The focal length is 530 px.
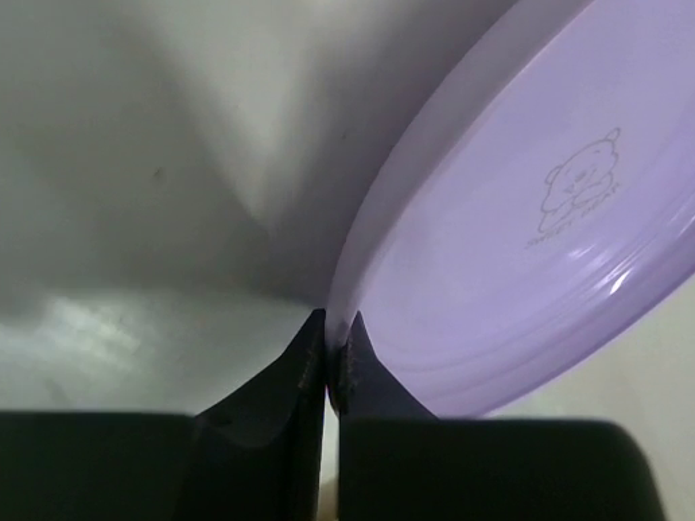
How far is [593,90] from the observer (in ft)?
0.421

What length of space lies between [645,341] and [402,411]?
25.7 cm

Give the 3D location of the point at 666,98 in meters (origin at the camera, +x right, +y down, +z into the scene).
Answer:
(0.090, -0.046, 0.146)

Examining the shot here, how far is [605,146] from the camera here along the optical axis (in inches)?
5.92

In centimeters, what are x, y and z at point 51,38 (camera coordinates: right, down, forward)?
(-4.6, -3.5, 8.3)

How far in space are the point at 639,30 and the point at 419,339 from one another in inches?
4.29

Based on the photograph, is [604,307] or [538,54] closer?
[538,54]

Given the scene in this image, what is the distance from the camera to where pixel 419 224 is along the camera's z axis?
13.5 cm

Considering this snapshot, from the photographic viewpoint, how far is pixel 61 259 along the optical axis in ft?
0.345

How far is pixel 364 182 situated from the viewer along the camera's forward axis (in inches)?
5.61

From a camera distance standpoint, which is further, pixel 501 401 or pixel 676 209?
pixel 501 401

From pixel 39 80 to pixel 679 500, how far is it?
0.955 ft

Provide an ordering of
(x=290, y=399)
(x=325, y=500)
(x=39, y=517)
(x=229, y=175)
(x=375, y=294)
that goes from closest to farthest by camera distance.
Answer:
(x=39, y=517) → (x=325, y=500) → (x=290, y=399) → (x=229, y=175) → (x=375, y=294)

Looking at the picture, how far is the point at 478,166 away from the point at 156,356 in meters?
0.094

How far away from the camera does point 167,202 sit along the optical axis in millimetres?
112

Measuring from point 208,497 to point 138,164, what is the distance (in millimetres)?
80

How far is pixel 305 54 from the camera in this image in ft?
0.361

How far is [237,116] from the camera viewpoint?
11.0 centimetres

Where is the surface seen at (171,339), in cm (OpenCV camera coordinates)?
(-4.5, 2.0, 13.6)

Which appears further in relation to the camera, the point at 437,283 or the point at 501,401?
the point at 501,401

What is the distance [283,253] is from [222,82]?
0.166 ft

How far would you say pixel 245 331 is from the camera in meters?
0.151

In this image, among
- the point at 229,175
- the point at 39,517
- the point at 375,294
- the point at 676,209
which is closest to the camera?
the point at 39,517
